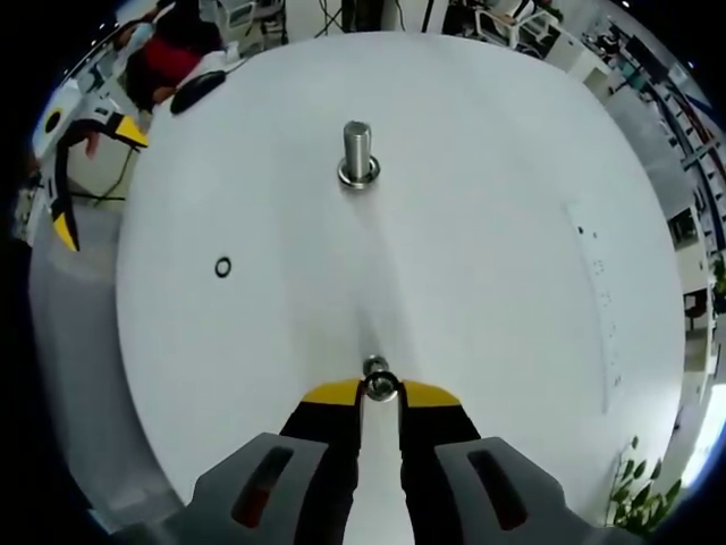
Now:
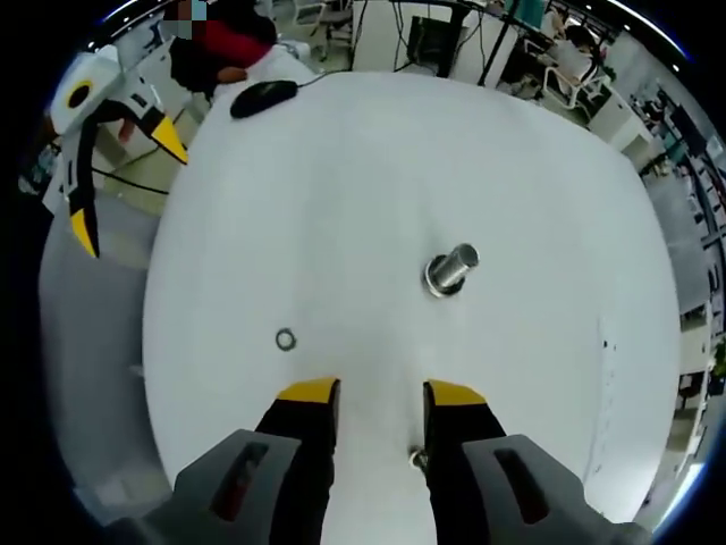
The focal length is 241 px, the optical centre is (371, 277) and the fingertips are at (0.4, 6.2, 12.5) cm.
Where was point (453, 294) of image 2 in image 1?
[371, 184]
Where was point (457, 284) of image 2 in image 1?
[372, 172]
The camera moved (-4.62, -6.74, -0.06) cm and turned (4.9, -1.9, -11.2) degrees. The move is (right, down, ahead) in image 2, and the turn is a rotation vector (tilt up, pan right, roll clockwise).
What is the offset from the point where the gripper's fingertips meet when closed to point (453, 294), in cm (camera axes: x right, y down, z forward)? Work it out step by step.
Match in image 1: (371, 184)
Lens distortion: small
Corrected for the turn = (371, 184) rotated by (-4.9, 1.9, 11.2) degrees = (394, 209)
Shift in y = 209 - 294 = -85 px
Pixels from centre = 209 - 277 = -68 px
Depth = (focal length * move down - pixels from centre * move ahead) / shift = (241 * (-6.74) - (-68) * (-0.06)) / (-85) = (-1624.34 - 4.08) / (-85) = -1628.42 / (-85) = 19.2 cm
Right of the camera ≈ 6.7 cm
Down from the camera ≈ 1.4 cm
From the fingertips = (right, down, depth) - fingertips = (6.7, 1.4, 19.2) - (0.4, 6.2, 12.5) = (6.3, -4.8, 6.7) cm
If I closed now, would that point be between the fingertips? no
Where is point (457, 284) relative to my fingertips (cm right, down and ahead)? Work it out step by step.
Match in image 1: (372, 172)
Lens distortion: small
Corrected for the turn = (372, 172) rotated by (-4.9, 1.9, 11.2) degrees = (398, 198)
Shift in y = 198 - 284 = -86 px
Pixels from centre = 198 - 277 = -79 px
Depth = (focal length * move down - pixels from centre * move ahead) / shift = (241 * (-6.74) - (-79) * (-0.06)) / (-86) = (-1624.34 - 4.74) / (-86) = -1629.08 / (-86) = 18.9 cm
Right of the camera ≈ 7.0 cm
Down from the camera ≈ 0.5 cm
From the fingertips = (right, down, depth) - fingertips = (7.0, 0.5, 18.9) - (0.4, 6.2, 12.5) = (6.6, -5.7, 6.4) cm
If I closed now, would that point be between the fingertips? no
